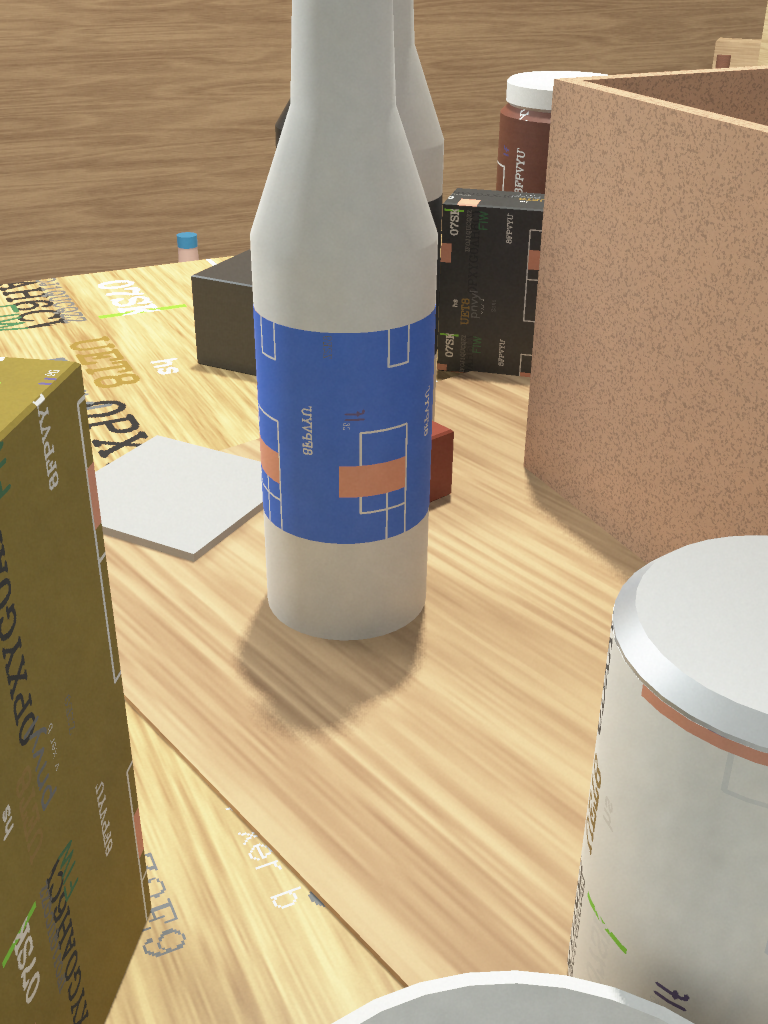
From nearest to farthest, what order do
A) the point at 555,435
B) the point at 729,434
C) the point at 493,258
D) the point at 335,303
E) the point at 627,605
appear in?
the point at 627,605, the point at 335,303, the point at 729,434, the point at 555,435, the point at 493,258

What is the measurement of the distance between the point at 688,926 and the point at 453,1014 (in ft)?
0.164

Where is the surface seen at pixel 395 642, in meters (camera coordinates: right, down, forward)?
(0.004, 0.046, 0.398)

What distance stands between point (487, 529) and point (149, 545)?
0.457 feet

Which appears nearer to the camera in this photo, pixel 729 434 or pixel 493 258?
pixel 729 434

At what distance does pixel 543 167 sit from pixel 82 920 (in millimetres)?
551

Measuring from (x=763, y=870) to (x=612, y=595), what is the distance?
22.6 cm

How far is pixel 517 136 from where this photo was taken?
0.682 m

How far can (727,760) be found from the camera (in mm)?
197

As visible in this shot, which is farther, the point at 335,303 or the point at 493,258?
the point at 493,258

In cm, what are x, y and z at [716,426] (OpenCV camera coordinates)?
(11.6, -3.0, 39.2)

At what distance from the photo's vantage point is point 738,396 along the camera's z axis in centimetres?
37.9

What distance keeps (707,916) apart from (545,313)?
310 millimetres

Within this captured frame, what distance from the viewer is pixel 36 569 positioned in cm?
20.8

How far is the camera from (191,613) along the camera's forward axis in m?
0.413

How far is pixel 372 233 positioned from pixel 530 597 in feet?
0.521

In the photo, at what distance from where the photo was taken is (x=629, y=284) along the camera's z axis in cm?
42.1

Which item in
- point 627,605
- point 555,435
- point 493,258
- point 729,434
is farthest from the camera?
point 493,258

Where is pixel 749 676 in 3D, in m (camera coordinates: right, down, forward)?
(0.066, 0.030, 0.202)

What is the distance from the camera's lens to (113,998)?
0.887 feet

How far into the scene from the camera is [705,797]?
20.3cm

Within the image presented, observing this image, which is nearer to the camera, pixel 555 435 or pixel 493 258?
pixel 555 435

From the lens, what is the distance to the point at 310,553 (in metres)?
0.384
